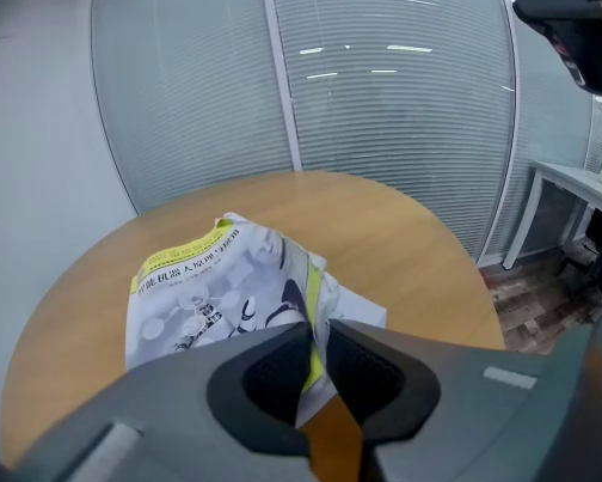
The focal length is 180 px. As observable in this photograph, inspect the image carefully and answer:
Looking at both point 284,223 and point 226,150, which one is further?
point 226,150

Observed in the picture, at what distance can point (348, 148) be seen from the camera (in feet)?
2.18

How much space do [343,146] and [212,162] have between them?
1.948 feet

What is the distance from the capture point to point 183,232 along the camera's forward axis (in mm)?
349

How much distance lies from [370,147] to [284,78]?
432mm

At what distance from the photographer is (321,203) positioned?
0.34m

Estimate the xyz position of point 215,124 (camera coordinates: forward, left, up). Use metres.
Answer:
(0.662, 0.377, 0.495)

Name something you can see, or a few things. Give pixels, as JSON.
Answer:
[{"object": "white side desk", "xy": [573, 182]}]

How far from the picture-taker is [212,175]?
2.605ft

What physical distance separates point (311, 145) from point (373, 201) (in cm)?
48.6

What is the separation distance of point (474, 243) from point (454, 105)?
0.79 m

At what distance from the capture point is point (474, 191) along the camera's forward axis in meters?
0.66

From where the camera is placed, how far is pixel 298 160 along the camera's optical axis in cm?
70.6

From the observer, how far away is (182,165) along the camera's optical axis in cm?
77.6

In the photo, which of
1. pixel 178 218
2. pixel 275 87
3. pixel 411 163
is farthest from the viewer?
pixel 411 163

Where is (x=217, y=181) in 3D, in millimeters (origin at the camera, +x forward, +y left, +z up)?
(808, 402, 284)

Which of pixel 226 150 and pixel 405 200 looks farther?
pixel 226 150

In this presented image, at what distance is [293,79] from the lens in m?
0.54
